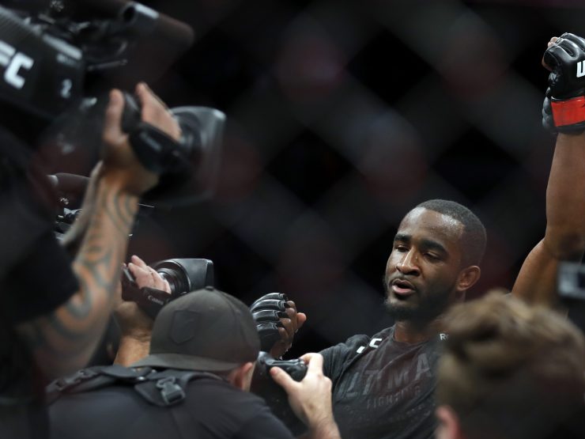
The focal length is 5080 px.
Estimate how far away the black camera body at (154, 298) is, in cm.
842.9
